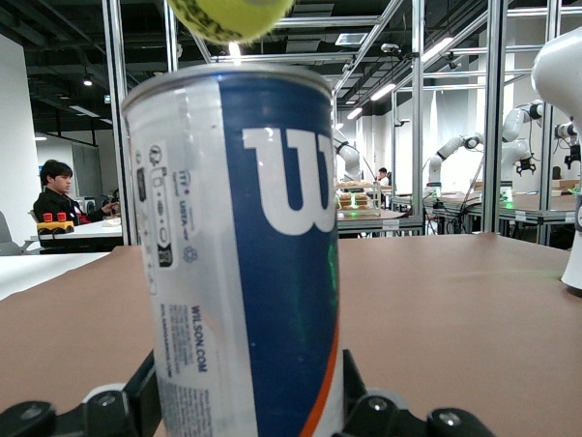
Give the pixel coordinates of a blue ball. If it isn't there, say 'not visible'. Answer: not visible
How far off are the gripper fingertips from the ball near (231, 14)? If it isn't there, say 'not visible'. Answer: 6.2 in.
